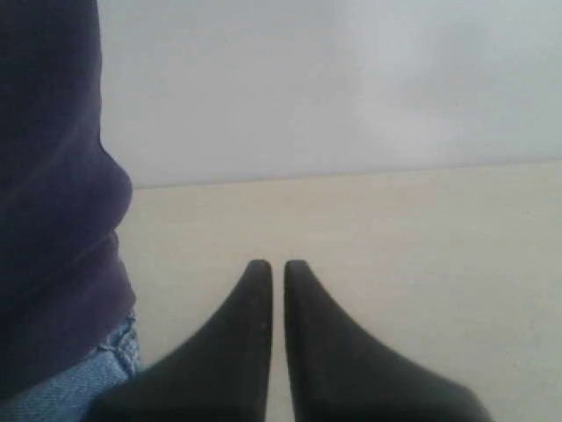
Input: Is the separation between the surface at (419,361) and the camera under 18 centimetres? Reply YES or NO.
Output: NO.
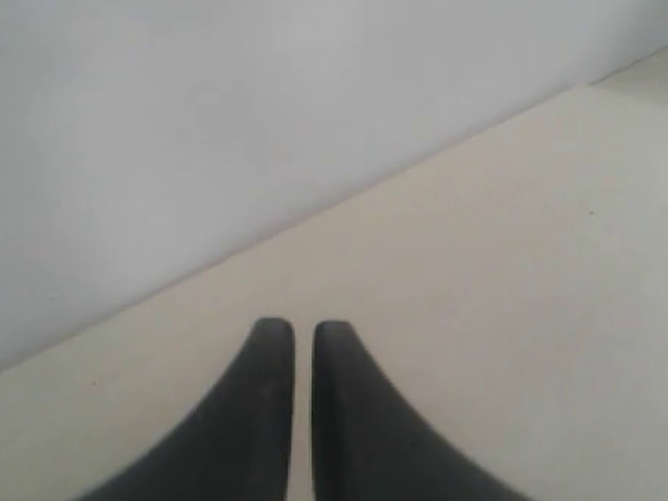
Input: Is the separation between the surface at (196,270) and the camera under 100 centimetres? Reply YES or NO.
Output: YES.
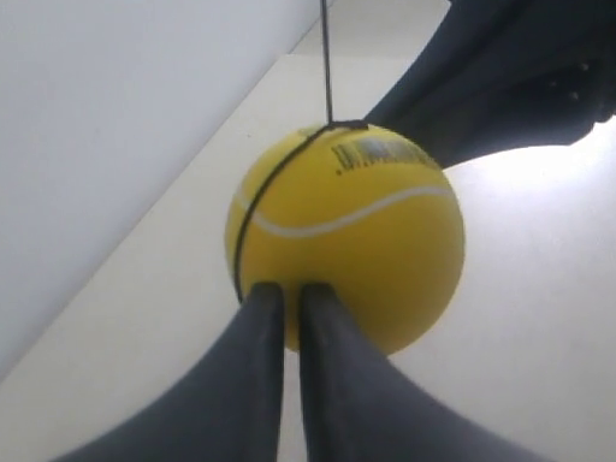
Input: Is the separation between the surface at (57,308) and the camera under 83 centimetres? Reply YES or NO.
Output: YES.
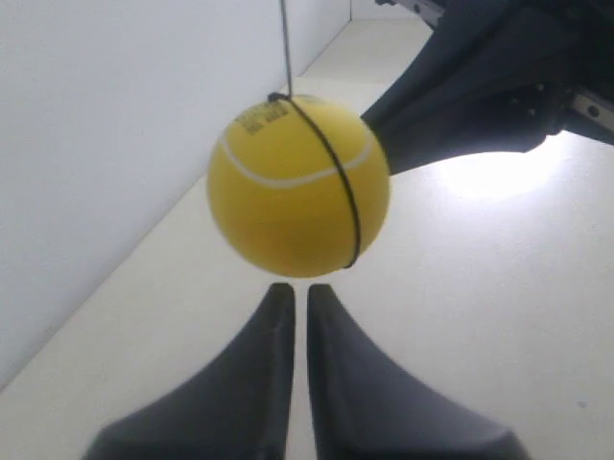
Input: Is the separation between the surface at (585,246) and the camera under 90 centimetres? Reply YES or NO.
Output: YES.
